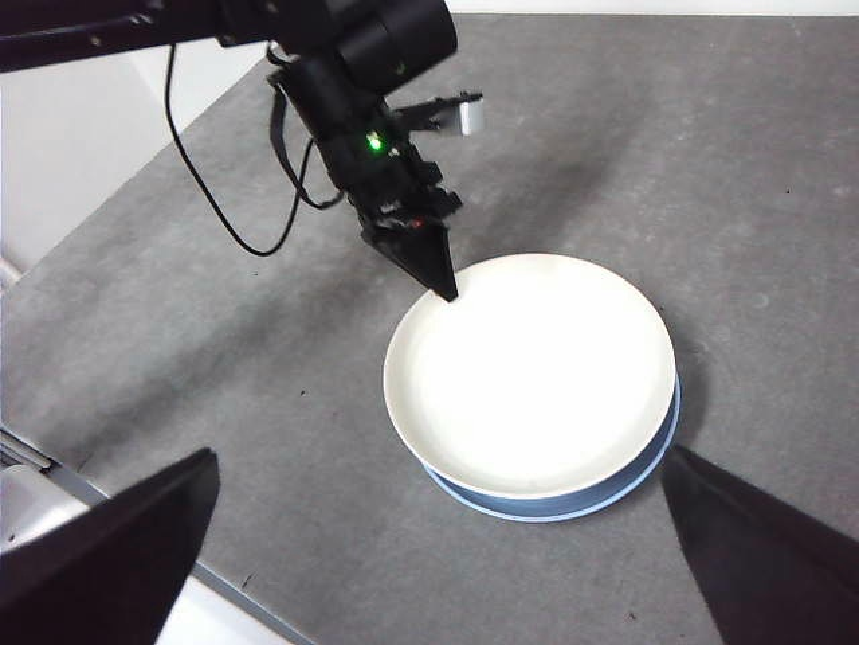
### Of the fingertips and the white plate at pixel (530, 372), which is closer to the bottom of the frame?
the fingertips

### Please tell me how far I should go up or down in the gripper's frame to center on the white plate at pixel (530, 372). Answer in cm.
13.0 down

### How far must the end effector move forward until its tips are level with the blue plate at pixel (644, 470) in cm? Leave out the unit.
22.4

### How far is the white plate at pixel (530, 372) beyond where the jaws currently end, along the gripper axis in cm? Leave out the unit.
30.7

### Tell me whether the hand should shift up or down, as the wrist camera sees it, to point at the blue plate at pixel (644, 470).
down

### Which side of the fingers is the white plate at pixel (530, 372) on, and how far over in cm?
6.8 right

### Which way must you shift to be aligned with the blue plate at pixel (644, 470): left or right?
right

